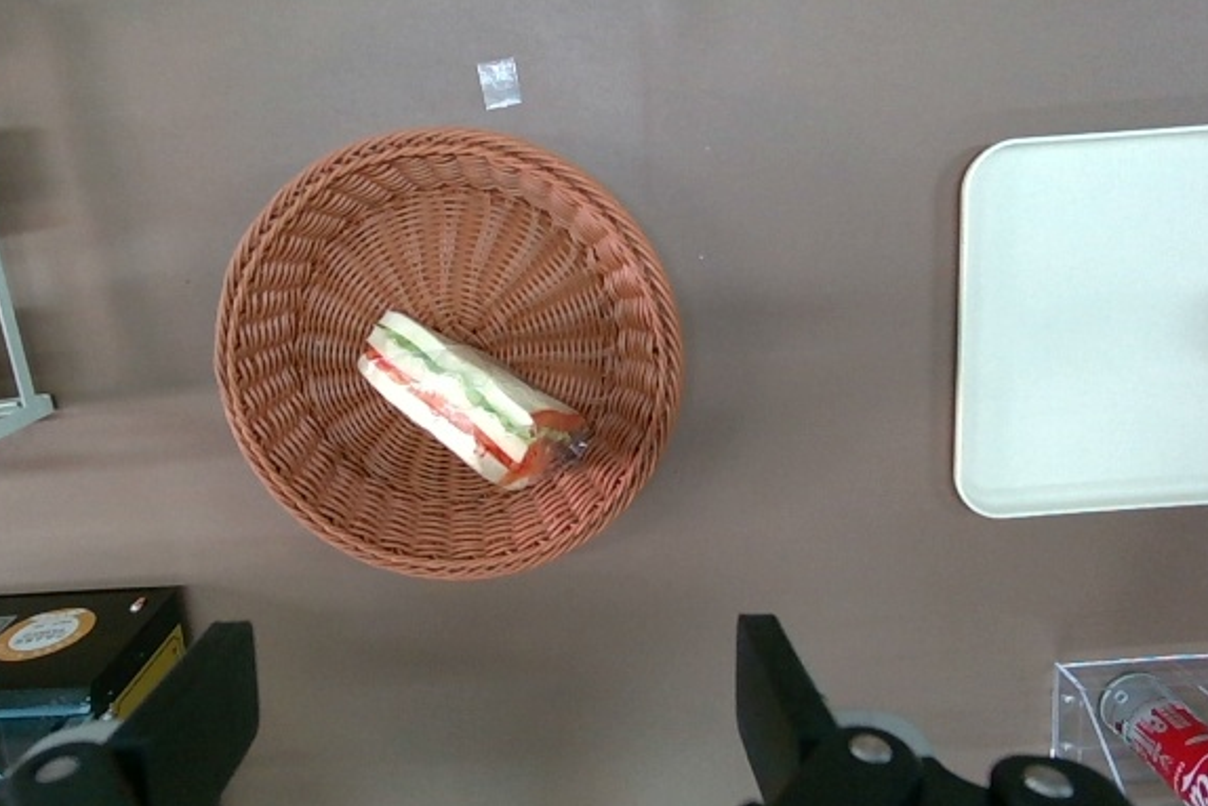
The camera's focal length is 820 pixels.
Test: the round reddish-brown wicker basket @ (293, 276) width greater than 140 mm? Yes.
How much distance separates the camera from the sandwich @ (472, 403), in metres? Roughly 0.473 m.
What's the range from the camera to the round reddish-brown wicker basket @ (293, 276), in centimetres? Roughly 53.8 cm.
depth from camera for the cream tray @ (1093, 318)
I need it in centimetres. Roughly 55.4 cm.
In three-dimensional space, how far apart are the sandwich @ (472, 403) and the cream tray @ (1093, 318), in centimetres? Roughly 42.6 cm.
